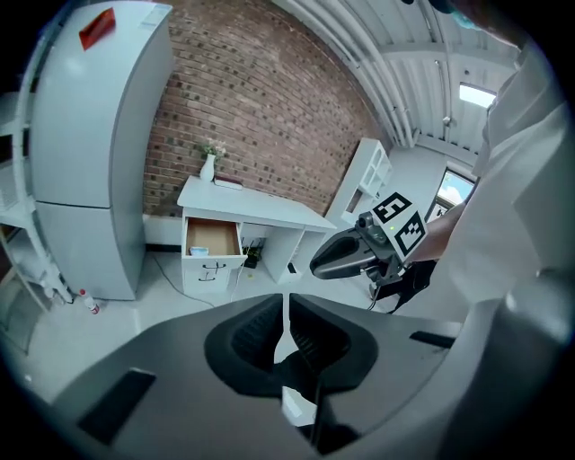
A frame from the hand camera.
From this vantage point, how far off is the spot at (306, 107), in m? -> 1.15m
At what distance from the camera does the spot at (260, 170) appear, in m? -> 1.31m
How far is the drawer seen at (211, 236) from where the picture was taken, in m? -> 0.80m
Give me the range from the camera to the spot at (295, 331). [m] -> 0.09m
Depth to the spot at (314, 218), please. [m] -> 1.35m
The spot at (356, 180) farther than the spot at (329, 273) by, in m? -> 1.59m
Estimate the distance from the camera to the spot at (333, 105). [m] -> 1.27m
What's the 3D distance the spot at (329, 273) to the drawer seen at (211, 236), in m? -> 0.81m
